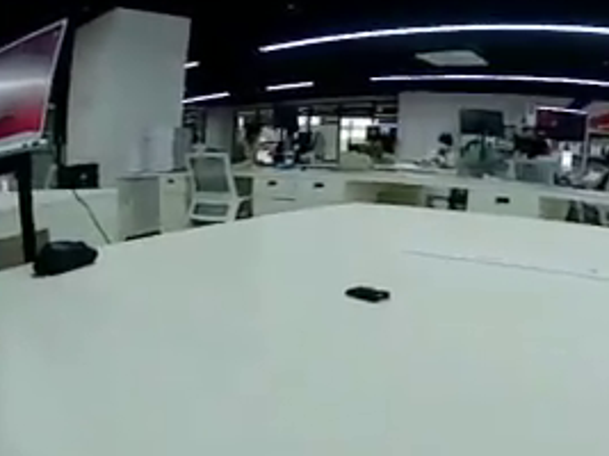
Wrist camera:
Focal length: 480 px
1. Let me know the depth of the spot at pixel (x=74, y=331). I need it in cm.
38.5
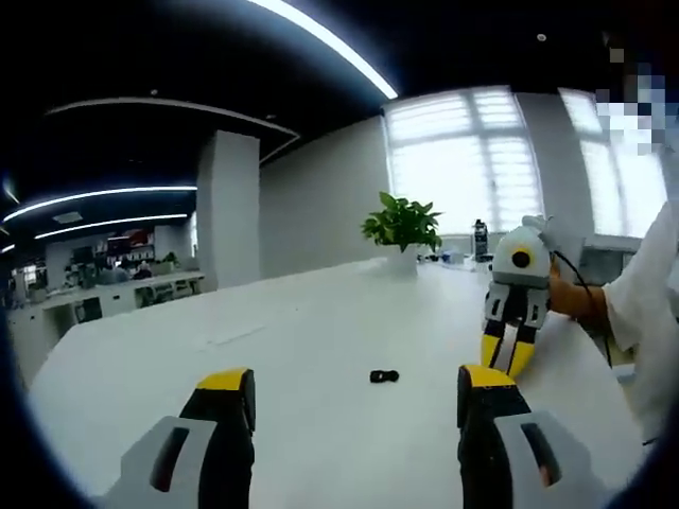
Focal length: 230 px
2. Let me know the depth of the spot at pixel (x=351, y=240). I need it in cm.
277.7
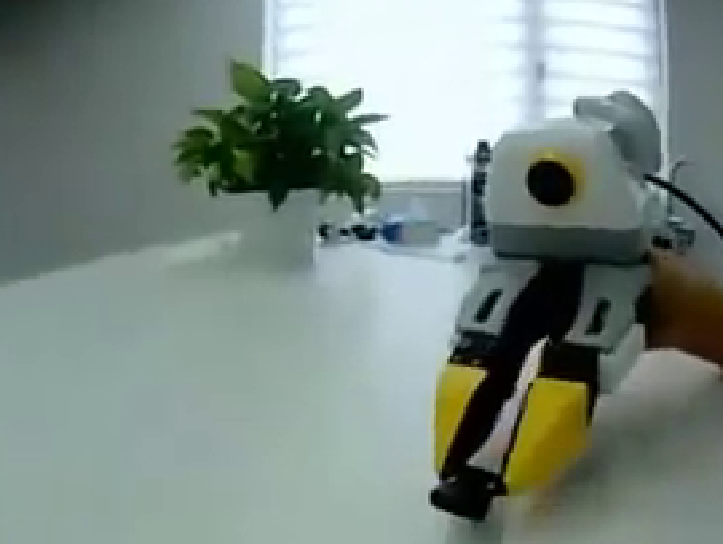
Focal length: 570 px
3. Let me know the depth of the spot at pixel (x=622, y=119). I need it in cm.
24.7
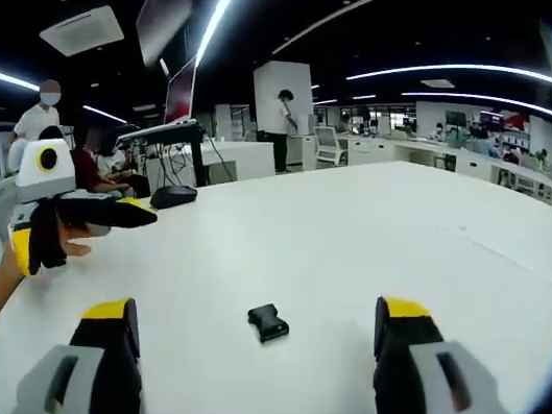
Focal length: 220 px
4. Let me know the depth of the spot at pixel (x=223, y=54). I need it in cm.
364.9
